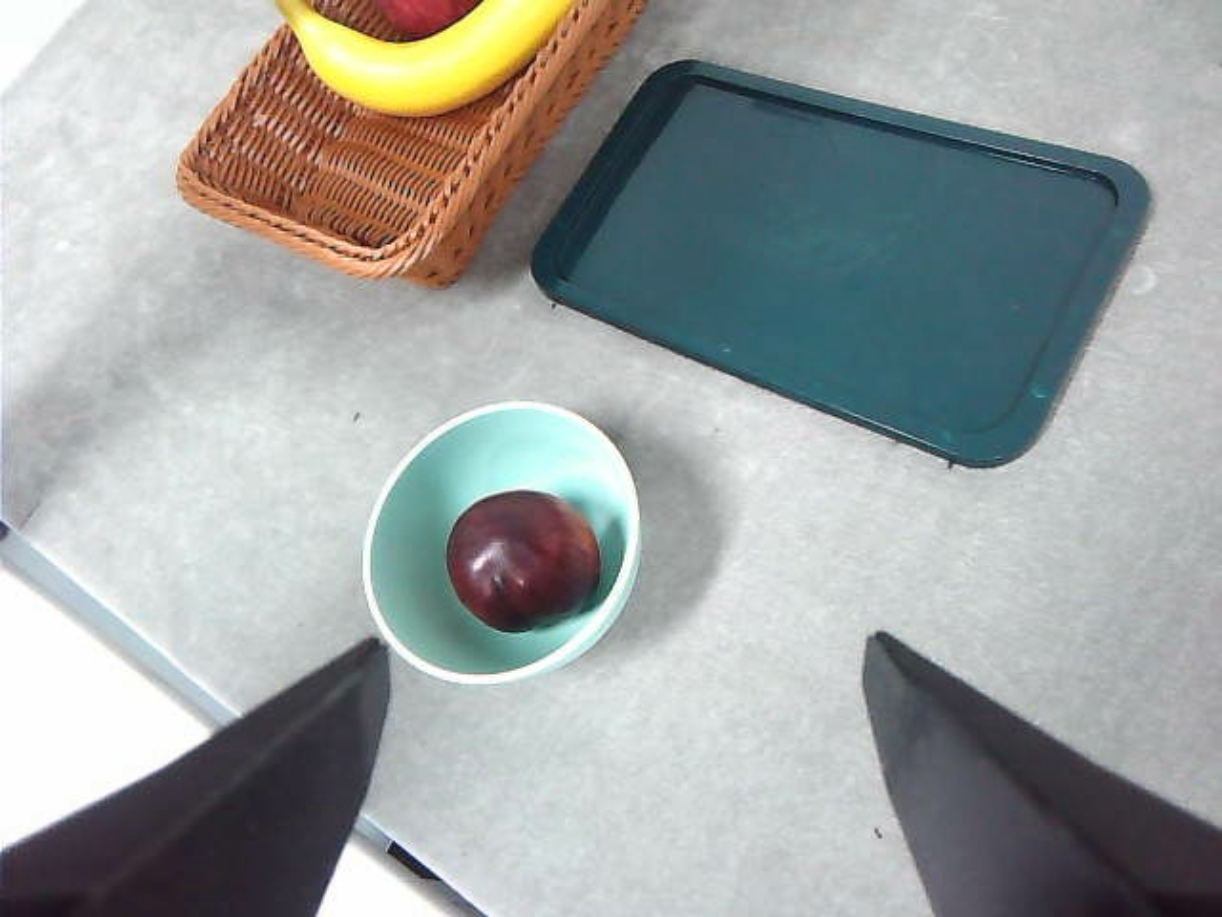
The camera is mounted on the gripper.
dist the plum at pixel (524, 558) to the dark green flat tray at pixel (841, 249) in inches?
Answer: 8.5
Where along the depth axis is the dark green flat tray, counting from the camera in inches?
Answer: 16.5
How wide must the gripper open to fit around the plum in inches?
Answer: 2.4
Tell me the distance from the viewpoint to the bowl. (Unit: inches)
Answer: 15.0
